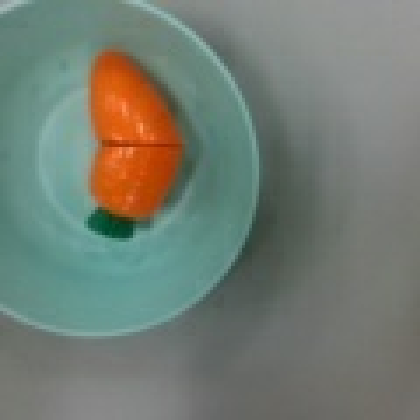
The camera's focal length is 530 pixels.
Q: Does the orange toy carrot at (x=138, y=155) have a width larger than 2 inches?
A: Nope.
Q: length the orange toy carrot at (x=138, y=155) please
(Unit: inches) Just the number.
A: 2.5
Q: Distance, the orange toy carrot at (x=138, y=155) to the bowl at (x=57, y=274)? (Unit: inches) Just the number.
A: 2.7
